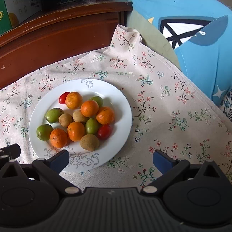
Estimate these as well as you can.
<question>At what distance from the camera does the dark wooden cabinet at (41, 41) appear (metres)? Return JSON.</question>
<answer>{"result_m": 0.274}</answer>
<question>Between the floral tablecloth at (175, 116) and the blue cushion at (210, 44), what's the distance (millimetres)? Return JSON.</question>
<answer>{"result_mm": 156}</answer>
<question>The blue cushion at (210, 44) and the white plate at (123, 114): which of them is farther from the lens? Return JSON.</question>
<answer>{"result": "white plate"}</answer>
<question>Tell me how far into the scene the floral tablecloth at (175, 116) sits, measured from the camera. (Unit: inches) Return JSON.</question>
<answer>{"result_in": 9.7}</answer>
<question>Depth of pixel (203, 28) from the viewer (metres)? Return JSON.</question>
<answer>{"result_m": 0.122}</answer>
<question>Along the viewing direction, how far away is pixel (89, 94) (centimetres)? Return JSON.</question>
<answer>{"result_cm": 27.9}</answer>
